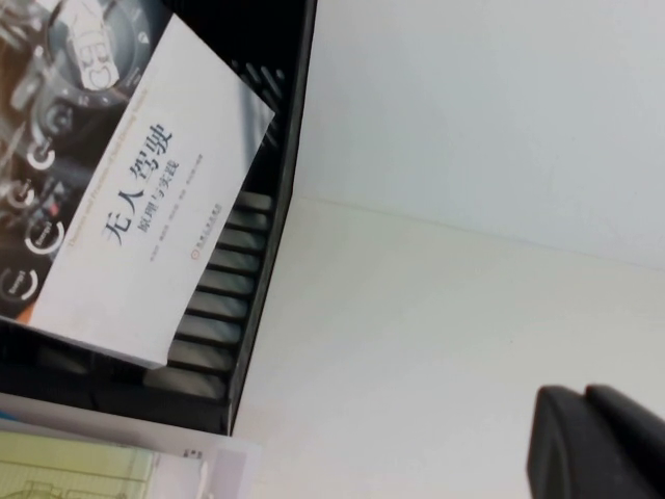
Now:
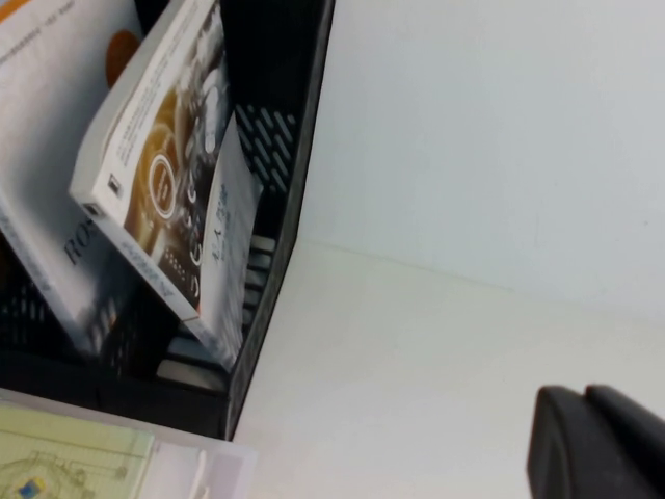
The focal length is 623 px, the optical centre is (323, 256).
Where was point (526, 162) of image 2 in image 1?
[539, 114]
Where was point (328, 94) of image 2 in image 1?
[321, 44]
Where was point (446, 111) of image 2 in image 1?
[452, 61]
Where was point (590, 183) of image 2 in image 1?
[608, 134]
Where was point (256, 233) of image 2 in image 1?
[247, 189]
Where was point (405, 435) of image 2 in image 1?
[410, 406]
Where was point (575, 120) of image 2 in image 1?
[595, 68]
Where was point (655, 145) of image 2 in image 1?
out of view
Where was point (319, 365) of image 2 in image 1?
[321, 336]
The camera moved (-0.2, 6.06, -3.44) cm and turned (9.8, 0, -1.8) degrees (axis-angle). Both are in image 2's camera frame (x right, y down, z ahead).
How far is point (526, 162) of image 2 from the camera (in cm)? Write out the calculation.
Same point in image 1: (539, 114)
Lens distortion: small
Corrected for the turn = (539, 114) rotated by (-9.8, 0, 1.8) degrees = (537, 230)
Parallax in y = 230 - 162 = 68 px
Pixels from centre = 230 - 256 = -26 px
Depth = (focal length * move down - pixels from centre * move ahead) / parallax = (623 * 6.06 - (-26) * (-3.44)) / 68 = (3775.38 - 89.44) / 68 = 3685.94 / 68 = 54.2 cm
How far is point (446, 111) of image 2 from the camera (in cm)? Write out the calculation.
Same point in image 1: (452, 61)
Lens distortion: small
Corrected for the turn = (452, 61) rotated by (-9.8, 0, 1.8) degrees = (451, 177)
Parallax in y = 177 - 111 = 66 px
Pixels from centre = 177 - 256 = -79 px
Depth = (focal length * move down - pixels from centre * move ahead) / parallax = (623 * 6.06 - (-79) * (-3.44)) / 66 = (3775.38 - 271.76) / 66 = 3503.62 / 66 = 53.1 cm
